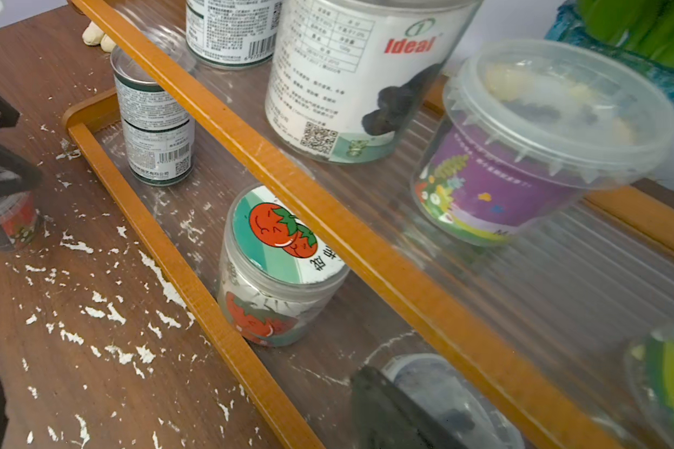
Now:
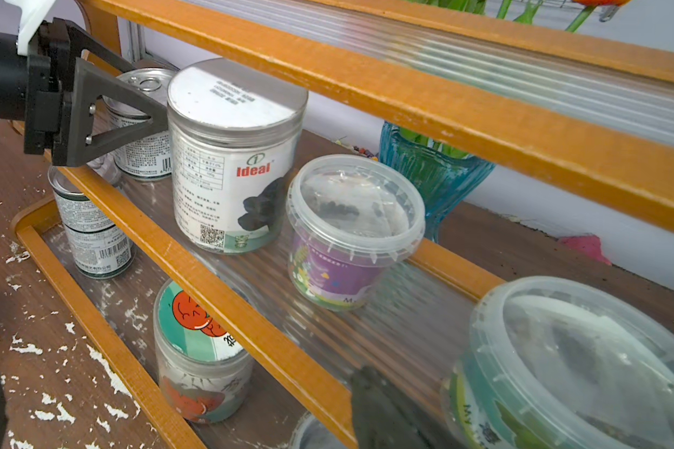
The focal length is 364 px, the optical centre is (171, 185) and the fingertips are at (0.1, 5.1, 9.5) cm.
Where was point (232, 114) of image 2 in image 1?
out of view
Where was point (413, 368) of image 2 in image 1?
[588, 325]
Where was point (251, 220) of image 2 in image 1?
[380, 120]
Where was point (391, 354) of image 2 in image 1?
[555, 304]
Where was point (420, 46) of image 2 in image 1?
out of view
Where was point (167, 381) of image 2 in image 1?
[232, 298]
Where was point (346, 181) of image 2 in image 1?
[538, 74]
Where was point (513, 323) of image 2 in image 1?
out of view
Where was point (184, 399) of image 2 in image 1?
[249, 318]
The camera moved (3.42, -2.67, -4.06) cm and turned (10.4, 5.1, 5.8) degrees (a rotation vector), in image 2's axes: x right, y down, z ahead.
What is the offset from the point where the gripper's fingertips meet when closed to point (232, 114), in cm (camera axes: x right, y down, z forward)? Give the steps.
In image 1: out of view, so can't triangulate
Estimated depth ≈ 20.2 cm
Right of the camera ≈ 3.3 cm
Down from the camera ≈ -3.6 cm
From the fingertips = (right, down, depth) − fingertips = (3.3, -3.6, 20.2) − (0.1, 5.1, 9.5) = (3.2, -8.7, 10.7) cm
Between the fingers? no
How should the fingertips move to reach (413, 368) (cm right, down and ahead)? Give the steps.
In image 1: (588, 325)
Lens distortion: small
Without the rotation = (588, 325) rotated by (-10.4, -5.1, -5.8) degrees = (561, 347)
Parallax in x = 561 − 413 = 148 px
Pixels from centre = 561 − 171 = 390 px
Depth = (focal length × move right − pixels from centre × move ahead) ÷ parallax = (364 × 3.42 − 390 × (-4.06)) ÷ 148 = (1244.88 − (-1583.4)) ÷ 148 = 2828.28 ÷ 148 = 19.1 cm
Right of the camera ≈ 12.7 cm
Down from the camera ≈ 9.0 cm
From the fingertips = (right, down, depth) − fingertips = (12.7, 9.0, 19.1) − (0.1, 5.1, 9.5) = (12.6, 3.9, 9.6) cm
Between the fingers? no
